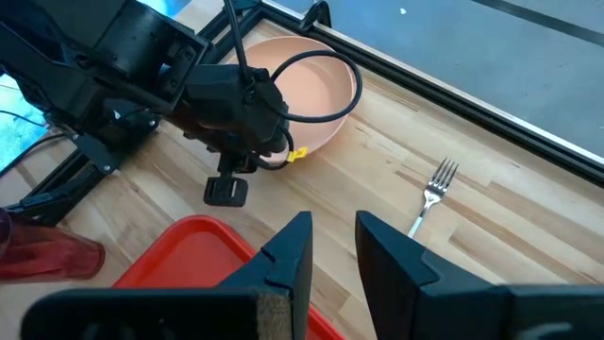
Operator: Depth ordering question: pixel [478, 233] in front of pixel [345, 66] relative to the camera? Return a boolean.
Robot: True
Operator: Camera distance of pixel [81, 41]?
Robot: 22.8 cm
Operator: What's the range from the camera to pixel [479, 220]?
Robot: 42.2 cm
